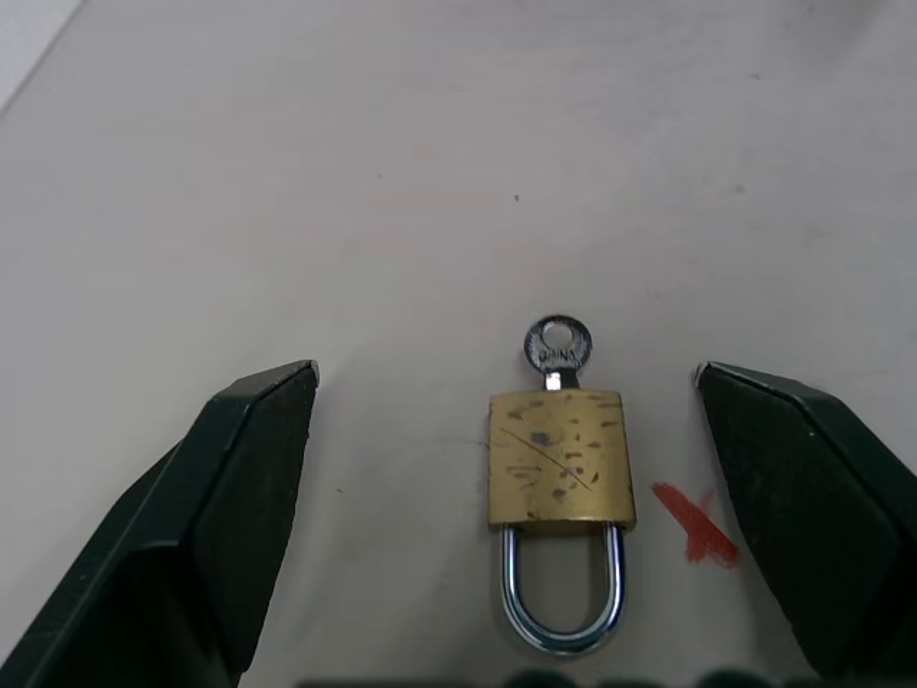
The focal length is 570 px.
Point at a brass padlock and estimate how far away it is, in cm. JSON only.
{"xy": [559, 445], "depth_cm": 8.8}
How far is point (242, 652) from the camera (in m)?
0.069
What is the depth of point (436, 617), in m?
0.085
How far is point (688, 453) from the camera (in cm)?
9.4
